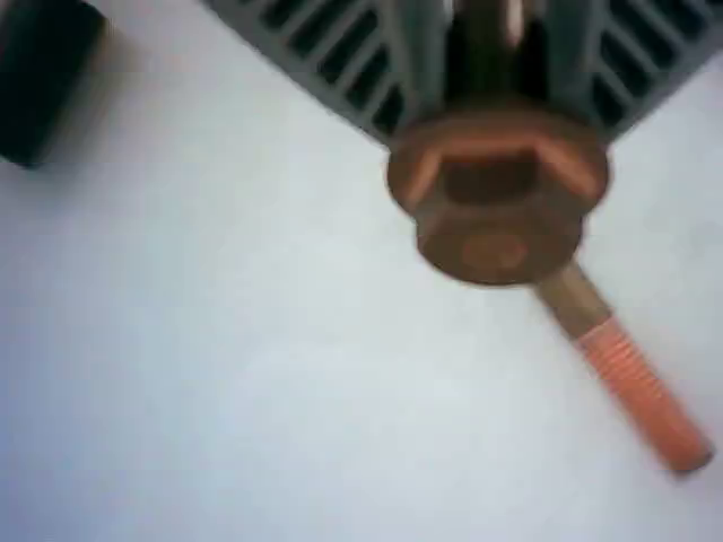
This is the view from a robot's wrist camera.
[INFO] line length the spot at 173,453 to the spot at 436,356 (centimeters): 12.9
[INFO] direct distance the spot at 368,396–the spot at 93,159 (centimeters): 16.0
[INFO] measured depth of the spot at 436,356 (centimeters): 24.1
[INFO] the spot at 173,453 depth estimate (centimeters): 23.5
[INFO] sensor-to-spot at 104,210 distance (centimeters): 22.0
[INFO] estimated depth of the spot at 7,372 (centimeters): 22.4
[INFO] range the spot at 104,210 to the spot at 7,372 (centimeters): 8.3
